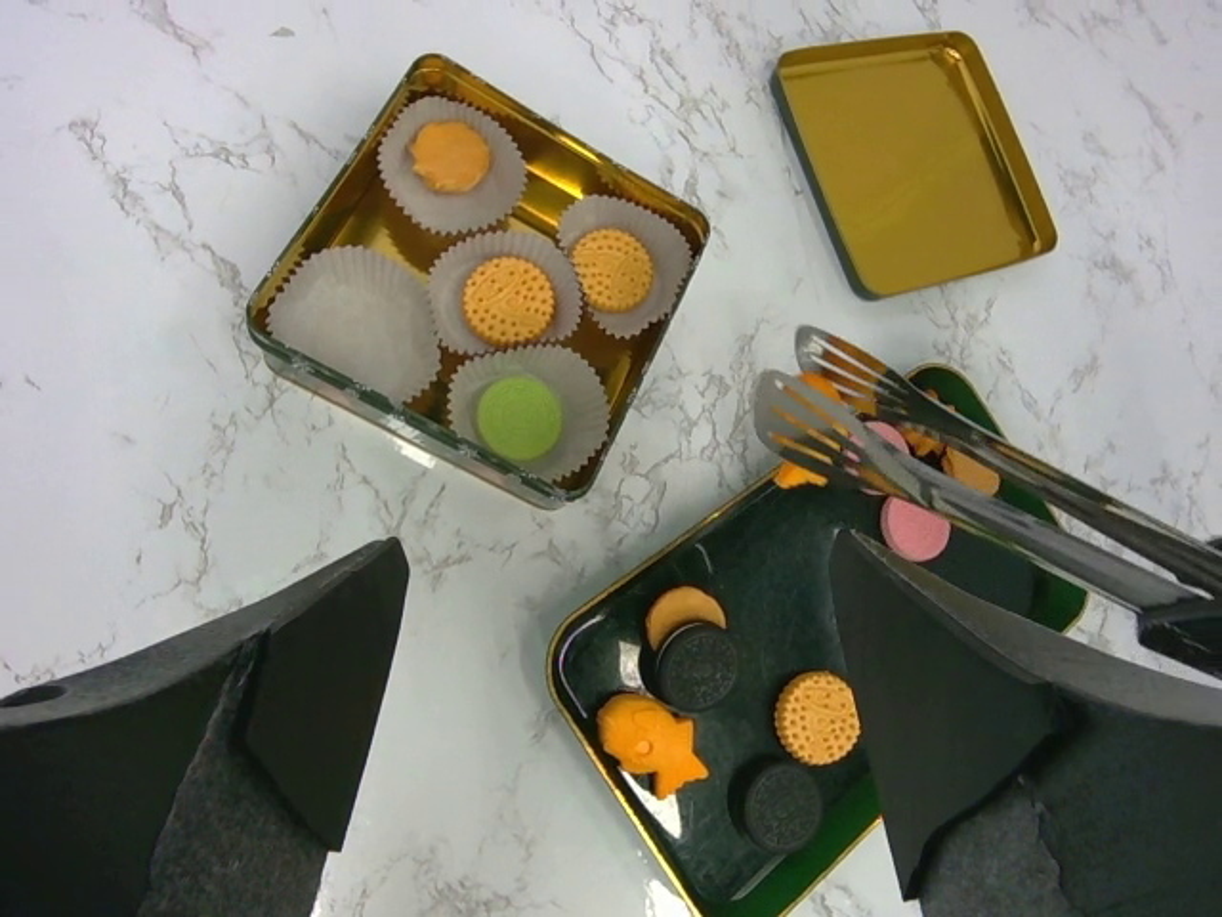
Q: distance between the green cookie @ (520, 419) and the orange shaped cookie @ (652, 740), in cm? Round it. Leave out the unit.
17

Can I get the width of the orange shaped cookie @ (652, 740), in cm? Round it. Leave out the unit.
3

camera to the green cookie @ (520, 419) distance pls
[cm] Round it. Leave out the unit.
38

